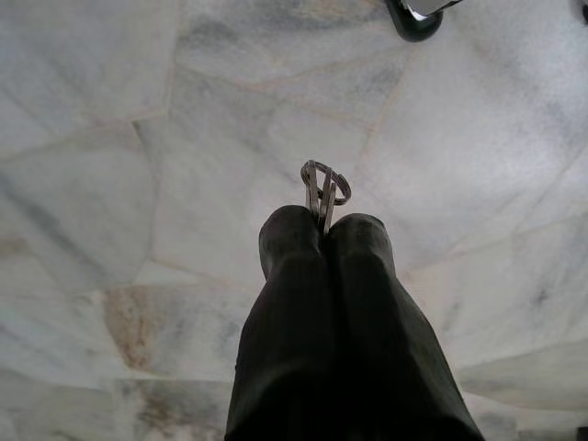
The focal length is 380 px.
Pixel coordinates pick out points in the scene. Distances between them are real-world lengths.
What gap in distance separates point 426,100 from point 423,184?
13.9 centimetres

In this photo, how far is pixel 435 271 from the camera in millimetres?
715

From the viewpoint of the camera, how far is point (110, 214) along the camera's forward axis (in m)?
0.777

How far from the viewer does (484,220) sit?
25.51 inches

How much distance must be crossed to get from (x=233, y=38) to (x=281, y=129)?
152 millimetres

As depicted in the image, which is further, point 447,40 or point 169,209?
point 169,209

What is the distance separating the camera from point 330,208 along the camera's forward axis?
0.104 meters

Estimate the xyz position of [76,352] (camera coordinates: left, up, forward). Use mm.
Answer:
(619, -361, 1016)

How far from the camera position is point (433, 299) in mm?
752

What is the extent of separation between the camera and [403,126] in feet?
1.918

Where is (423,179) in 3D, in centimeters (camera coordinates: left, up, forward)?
(-20.9, 7.2, 62.5)

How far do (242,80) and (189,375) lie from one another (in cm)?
78.7

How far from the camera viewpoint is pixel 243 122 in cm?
60.5

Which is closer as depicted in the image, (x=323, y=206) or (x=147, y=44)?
(x=323, y=206)

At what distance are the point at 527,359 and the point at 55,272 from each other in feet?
3.632

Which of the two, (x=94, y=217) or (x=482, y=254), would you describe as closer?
(x=482, y=254)

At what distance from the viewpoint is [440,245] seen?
684mm
